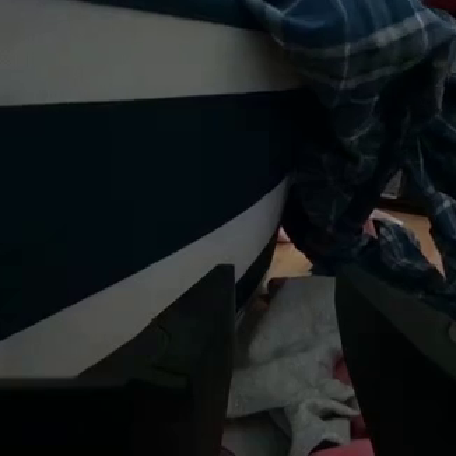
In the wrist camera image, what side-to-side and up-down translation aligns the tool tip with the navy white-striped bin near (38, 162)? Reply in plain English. Adjust 6.1 cm to the left and 2.8 cm up.
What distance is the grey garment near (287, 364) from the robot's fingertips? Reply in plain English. approx 21.1 cm
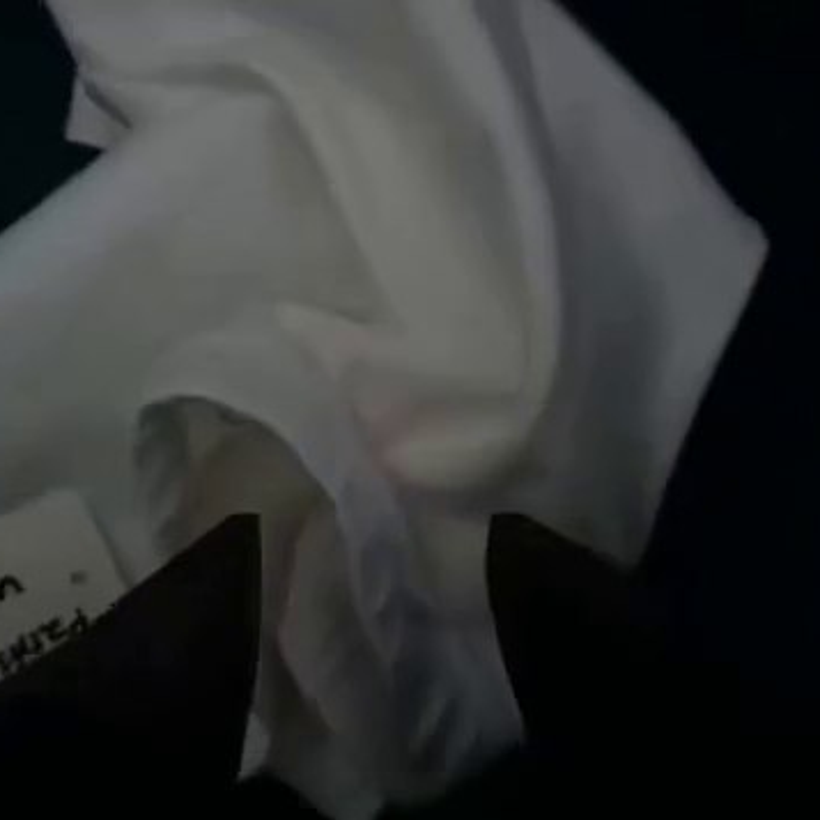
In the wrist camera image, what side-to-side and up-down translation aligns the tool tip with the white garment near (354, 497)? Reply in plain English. Adjust 0.2 cm to the left and 0.0 cm up.
